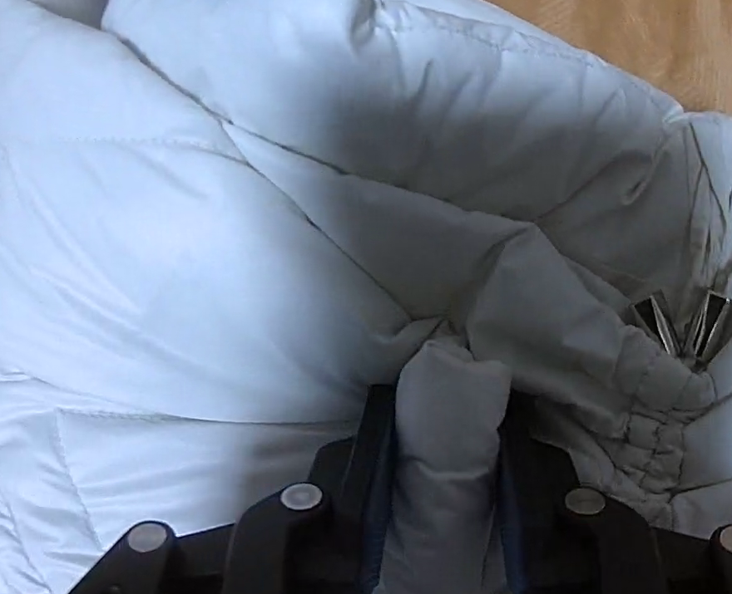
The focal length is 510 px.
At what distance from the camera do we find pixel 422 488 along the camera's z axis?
0.337 ft

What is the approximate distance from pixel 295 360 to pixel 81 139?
9.2cm

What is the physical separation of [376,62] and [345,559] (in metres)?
0.113

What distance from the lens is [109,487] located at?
0.136m

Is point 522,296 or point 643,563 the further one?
point 522,296

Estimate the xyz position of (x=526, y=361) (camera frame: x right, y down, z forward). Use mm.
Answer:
(38, 16, 117)

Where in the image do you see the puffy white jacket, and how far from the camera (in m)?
(199, 224), 0.122 m

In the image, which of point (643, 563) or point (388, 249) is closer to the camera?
point (643, 563)

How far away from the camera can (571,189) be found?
13.3 cm

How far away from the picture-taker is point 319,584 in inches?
2.84

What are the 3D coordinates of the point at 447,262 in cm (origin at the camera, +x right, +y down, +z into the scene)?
(2.0, -0.8, 12.5)

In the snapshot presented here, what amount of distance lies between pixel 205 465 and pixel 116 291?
5.2 cm

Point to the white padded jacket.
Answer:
(314, 240)

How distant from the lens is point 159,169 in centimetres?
12.6

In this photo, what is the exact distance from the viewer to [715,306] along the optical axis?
0.122 m

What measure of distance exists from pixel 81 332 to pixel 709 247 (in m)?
0.185

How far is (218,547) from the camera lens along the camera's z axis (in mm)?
80

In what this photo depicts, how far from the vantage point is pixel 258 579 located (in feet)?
0.220
